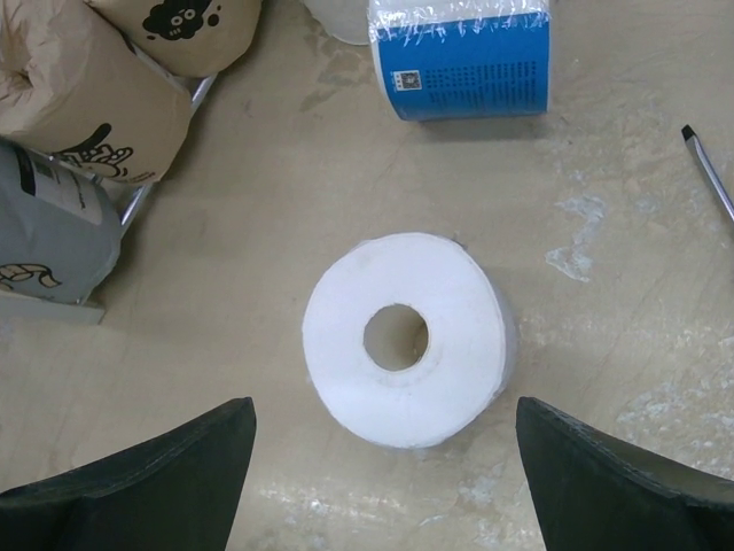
Who's farther from the camera here, pixel column 707, row 153 or pixel column 194, row 395?
=> Pixel column 194, row 395, by depth.
How far does the camera sit from pixel column 129, row 313? No need to be exact.
=> The depth is 0.45 m.
Between pixel column 242, row 472 and pixel column 415, row 428, which is further from where the shot was taken?
=> That's pixel column 415, row 428.
If I drew a straight line from pixel column 243, row 358 to pixel column 194, row 395, how long would it be? No need to be exact.
=> My estimate is 0.05 m.
Estimate depth: pixel column 243, row 358. No need to be exact.
=> Depth: 0.41 m.
